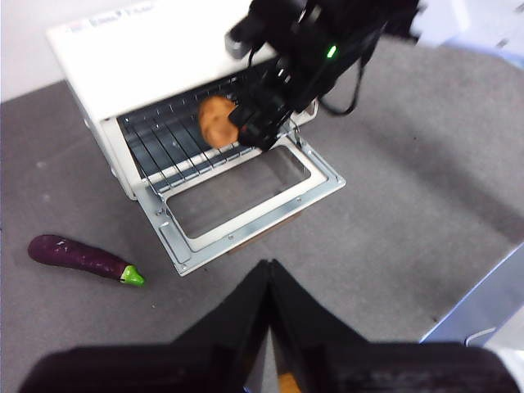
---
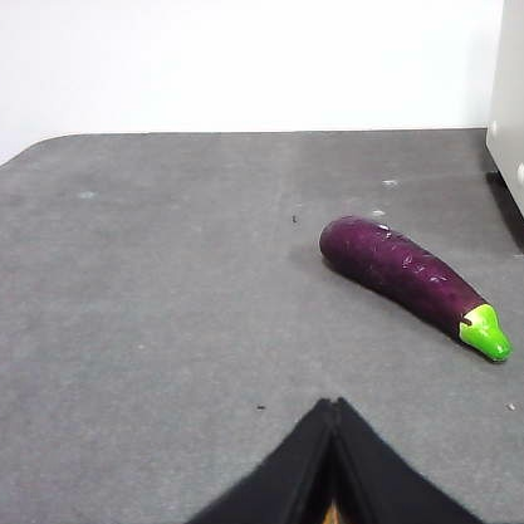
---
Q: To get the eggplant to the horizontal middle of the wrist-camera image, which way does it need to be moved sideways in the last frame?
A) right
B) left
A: B
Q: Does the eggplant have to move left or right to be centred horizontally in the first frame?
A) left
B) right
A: B
